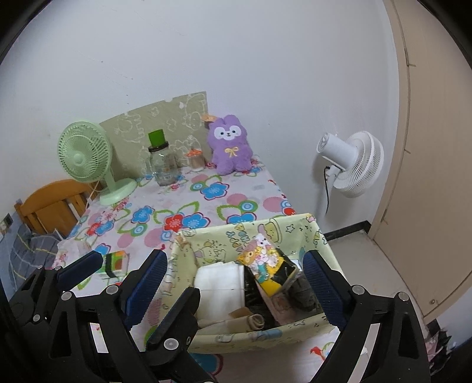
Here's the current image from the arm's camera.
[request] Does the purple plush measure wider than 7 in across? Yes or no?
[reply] No
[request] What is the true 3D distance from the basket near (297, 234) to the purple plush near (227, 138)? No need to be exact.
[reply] ~16 in
